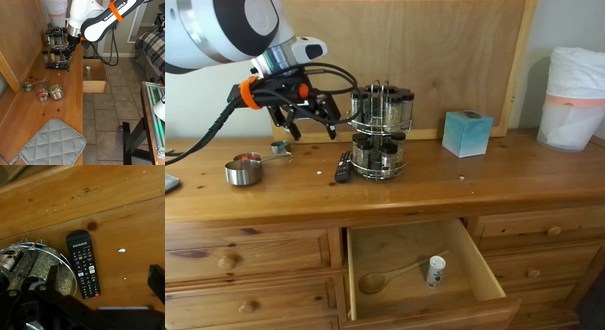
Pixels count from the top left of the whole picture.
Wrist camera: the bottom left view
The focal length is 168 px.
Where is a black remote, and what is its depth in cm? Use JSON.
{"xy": [83, 264], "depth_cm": 32.4}
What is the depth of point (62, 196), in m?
0.274
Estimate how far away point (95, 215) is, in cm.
28.6
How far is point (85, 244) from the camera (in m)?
0.302
